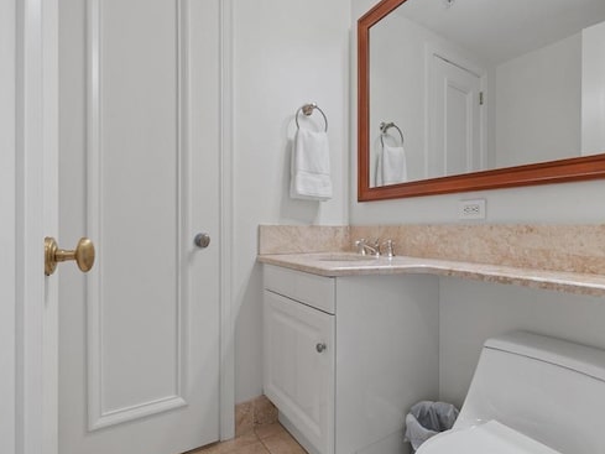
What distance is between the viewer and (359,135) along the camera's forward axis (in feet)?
6.00

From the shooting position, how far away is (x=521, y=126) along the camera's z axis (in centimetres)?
114

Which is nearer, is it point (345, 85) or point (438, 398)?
point (438, 398)

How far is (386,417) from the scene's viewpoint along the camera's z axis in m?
1.20

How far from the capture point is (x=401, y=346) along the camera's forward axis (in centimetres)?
125

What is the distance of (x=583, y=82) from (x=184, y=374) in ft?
5.87

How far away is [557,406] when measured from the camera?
32.5 inches

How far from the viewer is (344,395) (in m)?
1.11

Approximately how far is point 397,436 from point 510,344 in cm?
59

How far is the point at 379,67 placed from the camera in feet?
5.72

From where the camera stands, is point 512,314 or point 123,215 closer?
point 512,314

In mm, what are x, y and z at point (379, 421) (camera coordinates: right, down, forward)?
(279, 695, 1181)

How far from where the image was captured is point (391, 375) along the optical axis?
122 cm

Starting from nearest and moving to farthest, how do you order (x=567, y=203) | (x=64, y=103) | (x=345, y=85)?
(x=567, y=203), (x=64, y=103), (x=345, y=85)

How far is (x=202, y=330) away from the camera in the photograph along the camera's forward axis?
1497 millimetres

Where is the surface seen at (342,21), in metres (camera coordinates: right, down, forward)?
(0.23, -1.14, 1.90)

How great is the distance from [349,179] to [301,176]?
38 centimetres

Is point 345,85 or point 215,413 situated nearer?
point 215,413

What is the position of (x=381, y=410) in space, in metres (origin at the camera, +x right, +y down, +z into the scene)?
(0.29, 0.66, 1.19)

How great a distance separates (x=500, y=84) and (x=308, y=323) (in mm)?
1147

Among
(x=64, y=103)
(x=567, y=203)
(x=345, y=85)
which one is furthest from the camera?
(x=345, y=85)

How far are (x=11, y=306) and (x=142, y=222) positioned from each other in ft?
3.29

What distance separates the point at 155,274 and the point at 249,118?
0.80 metres
